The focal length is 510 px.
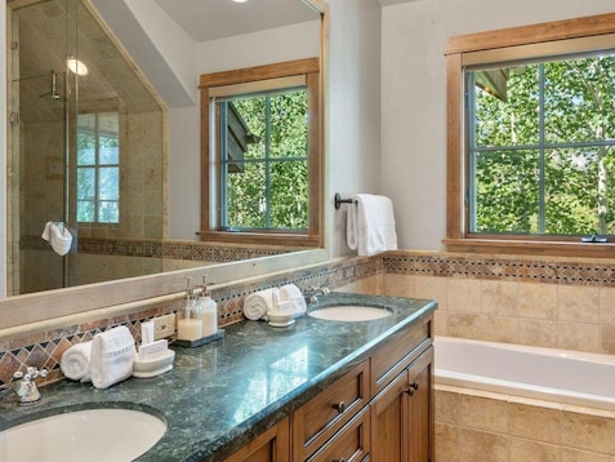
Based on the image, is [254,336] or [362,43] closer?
[254,336]

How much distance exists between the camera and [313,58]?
2504mm

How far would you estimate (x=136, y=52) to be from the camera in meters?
1.53

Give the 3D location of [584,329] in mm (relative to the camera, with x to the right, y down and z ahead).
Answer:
(1552, 555, 3013)

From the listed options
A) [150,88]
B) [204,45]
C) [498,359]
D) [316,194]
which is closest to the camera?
[150,88]

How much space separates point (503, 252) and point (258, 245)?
1712mm

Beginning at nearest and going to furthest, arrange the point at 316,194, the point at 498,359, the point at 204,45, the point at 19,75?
the point at 19,75
the point at 204,45
the point at 316,194
the point at 498,359

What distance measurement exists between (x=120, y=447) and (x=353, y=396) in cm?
74

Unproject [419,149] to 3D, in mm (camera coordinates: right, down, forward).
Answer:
(721, -531, 3386)

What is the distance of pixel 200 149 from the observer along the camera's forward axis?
1884 mm

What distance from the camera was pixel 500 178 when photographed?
10.7 ft

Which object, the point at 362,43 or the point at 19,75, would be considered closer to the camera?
the point at 19,75

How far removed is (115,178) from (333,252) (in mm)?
1488

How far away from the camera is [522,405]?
2.36m

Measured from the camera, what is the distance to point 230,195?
2060 millimetres

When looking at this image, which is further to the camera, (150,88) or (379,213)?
(379,213)

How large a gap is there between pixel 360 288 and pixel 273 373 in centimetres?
186

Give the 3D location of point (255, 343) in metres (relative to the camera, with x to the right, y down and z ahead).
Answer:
(-0.16, 0.35, 1.57)

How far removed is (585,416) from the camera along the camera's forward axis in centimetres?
226

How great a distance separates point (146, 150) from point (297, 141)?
100 cm

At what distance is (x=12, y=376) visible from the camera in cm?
107

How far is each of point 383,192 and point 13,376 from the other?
274cm

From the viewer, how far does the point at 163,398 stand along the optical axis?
3.59 feet
